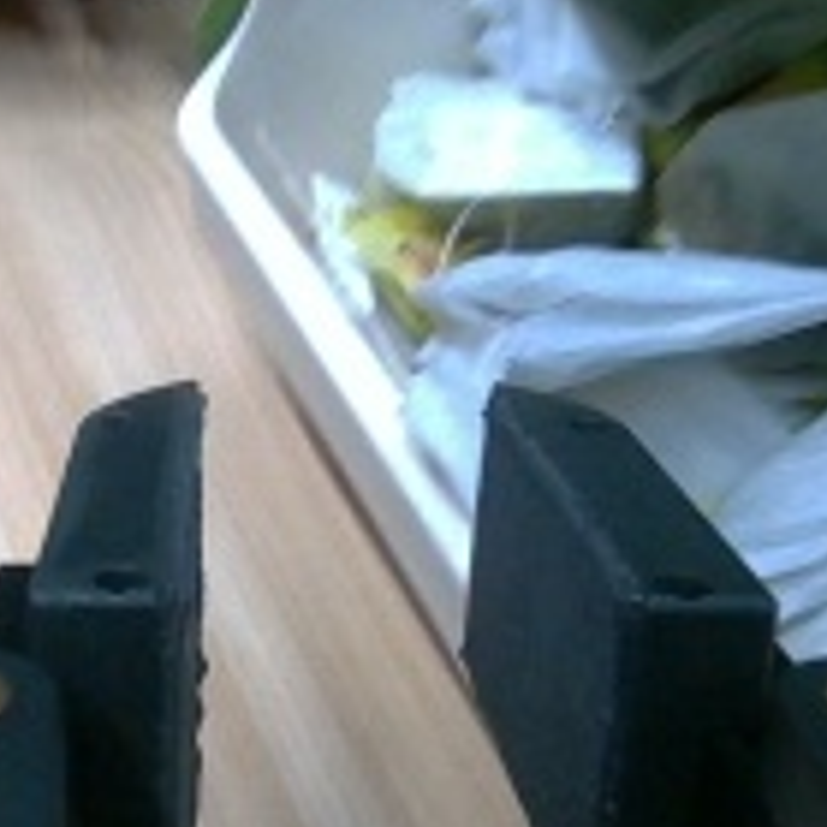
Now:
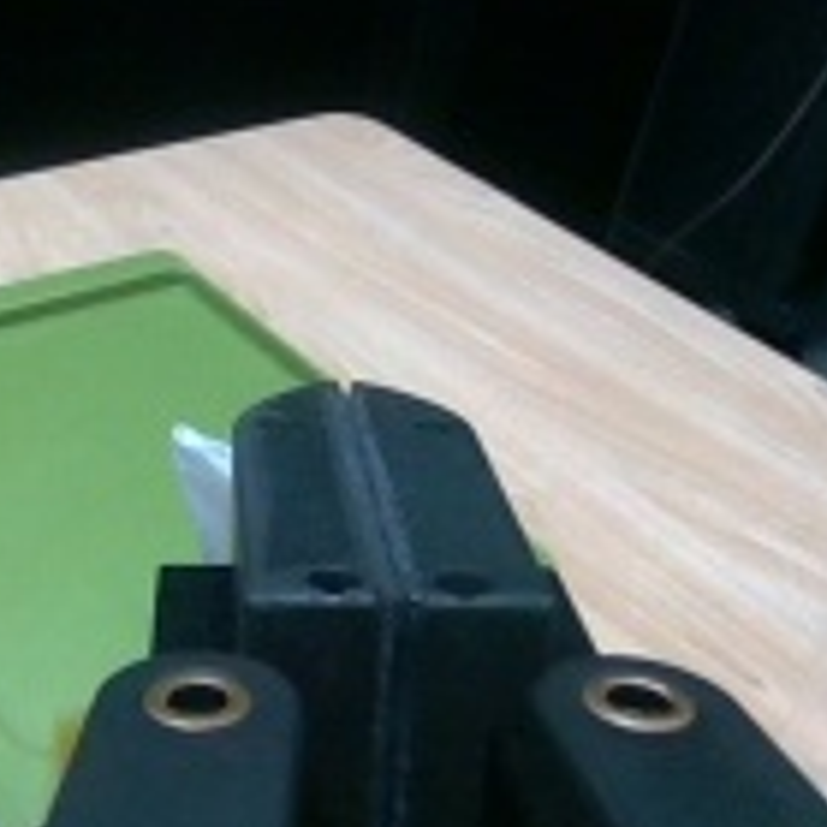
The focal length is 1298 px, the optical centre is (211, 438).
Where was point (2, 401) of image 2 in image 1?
out of view
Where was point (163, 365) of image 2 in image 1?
out of view
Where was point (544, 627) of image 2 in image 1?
on the gripper
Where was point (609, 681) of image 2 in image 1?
on the gripper
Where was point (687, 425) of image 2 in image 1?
out of view
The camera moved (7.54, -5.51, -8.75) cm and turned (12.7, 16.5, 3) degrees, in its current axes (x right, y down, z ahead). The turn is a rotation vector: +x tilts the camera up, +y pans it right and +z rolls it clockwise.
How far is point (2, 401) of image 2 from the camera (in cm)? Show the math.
Match in image 1: out of view, so can't triangulate
Depth ≈ 27.4 cm
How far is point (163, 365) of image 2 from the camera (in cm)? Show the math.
Match in image 1: out of view, so can't triangulate
Depth ≈ 29.3 cm
